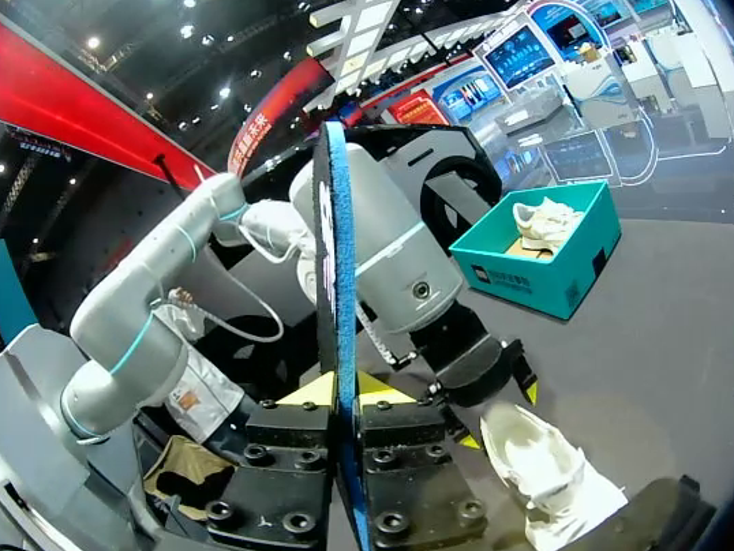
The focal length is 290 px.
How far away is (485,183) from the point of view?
3.02 m

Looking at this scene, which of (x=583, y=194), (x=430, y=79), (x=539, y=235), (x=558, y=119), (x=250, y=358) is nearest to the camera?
(x=583, y=194)

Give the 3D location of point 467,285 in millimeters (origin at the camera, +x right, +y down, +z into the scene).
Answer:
(302, 31, 834)

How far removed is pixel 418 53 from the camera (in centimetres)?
587.7

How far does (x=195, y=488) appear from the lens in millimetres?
1275

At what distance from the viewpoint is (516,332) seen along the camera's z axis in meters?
0.54

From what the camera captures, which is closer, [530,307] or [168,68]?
[530,307]

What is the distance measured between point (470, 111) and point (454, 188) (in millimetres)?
6368

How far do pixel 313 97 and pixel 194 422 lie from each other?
622.6 cm

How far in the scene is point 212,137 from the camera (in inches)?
204.88

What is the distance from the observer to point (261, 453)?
66 mm

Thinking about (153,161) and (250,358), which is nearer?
(250,358)

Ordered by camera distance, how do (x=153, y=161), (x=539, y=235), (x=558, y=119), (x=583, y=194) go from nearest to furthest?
(x=583, y=194)
(x=539, y=235)
(x=558, y=119)
(x=153, y=161)

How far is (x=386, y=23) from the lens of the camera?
16.452ft

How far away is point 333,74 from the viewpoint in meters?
5.55

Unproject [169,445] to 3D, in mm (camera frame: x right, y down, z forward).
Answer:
(-1363, 1227, 1429)

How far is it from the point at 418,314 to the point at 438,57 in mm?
8323

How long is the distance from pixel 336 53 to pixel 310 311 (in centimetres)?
605.0

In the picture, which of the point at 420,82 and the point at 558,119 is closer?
the point at 558,119

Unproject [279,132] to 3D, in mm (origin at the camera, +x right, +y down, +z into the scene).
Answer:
(-1792, -2972, 5299)

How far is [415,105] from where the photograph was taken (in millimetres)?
5674

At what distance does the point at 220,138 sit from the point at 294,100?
72.33 inches

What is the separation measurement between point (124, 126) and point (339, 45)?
494.9 centimetres
